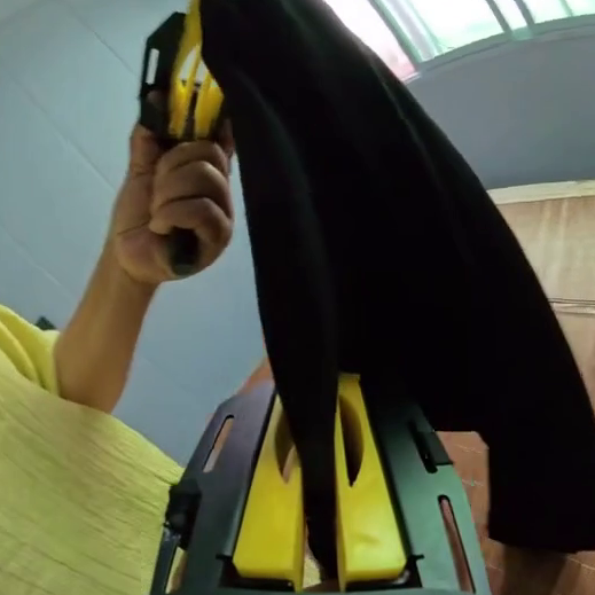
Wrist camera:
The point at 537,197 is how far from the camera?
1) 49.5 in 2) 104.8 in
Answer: 1) 49.5 in
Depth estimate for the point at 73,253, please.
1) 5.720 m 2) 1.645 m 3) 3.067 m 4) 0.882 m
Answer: 2) 1.645 m
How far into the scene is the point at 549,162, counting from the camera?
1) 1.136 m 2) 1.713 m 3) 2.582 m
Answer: 2) 1.713 m
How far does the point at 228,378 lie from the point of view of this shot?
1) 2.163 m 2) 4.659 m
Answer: 1) 2.163 m
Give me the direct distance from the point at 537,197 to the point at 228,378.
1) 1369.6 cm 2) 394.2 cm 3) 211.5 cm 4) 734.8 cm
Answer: 3) 211.5 cm
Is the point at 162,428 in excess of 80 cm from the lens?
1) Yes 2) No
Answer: 1) Yes
